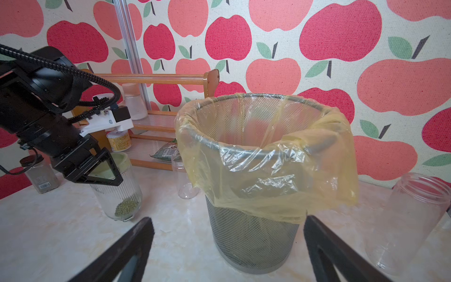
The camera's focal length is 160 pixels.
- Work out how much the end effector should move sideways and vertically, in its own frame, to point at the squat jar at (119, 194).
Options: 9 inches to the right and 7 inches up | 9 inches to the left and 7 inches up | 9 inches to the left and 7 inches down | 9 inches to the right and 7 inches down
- 9 inches to the left and 7 inches down
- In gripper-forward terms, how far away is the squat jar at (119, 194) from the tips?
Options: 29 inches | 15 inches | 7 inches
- 7 inches
